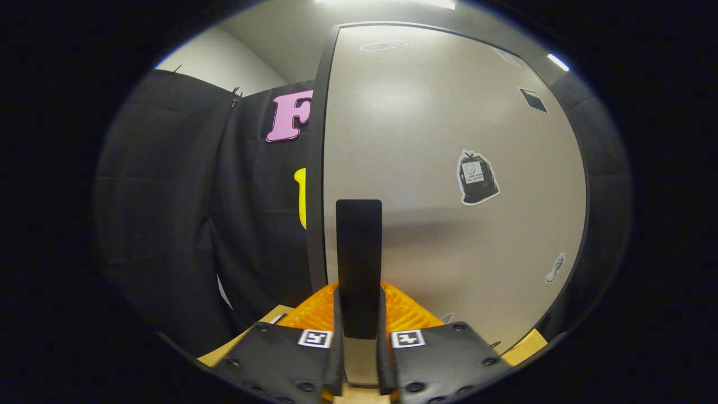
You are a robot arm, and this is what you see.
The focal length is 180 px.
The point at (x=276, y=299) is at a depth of 77.8 cm.
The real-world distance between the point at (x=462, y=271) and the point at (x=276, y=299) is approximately 98.4 cm.
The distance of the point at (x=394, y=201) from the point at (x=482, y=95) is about 16.7 cm.
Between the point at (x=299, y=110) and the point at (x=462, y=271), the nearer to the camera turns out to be the point at (x=462, y=271).
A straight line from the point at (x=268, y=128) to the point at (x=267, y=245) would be 67.9 cm long.
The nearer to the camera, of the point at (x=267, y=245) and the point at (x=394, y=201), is the point at (x=394, y=201).
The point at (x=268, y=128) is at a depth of 77.5 cm.
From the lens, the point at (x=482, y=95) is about 12.3 cm away.
